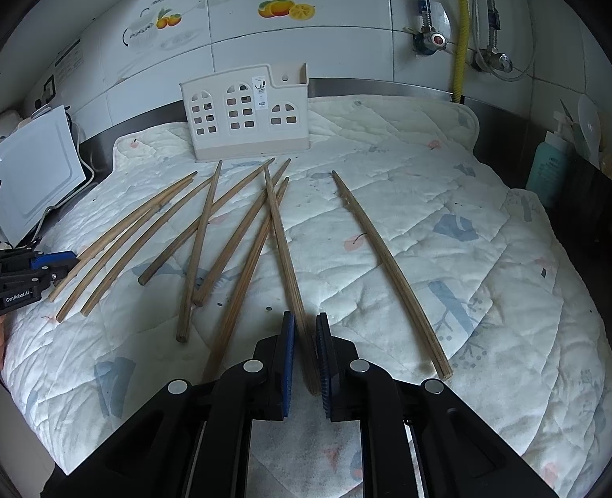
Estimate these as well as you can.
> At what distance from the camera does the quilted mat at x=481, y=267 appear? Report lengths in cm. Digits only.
14.9
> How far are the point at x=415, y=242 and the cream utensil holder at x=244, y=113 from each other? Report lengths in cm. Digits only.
29.0
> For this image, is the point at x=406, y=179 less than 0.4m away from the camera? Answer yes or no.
Yes
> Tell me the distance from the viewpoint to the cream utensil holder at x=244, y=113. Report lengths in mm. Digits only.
308
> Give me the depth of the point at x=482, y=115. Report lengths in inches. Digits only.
12.5
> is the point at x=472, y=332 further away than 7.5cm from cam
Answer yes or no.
Yes
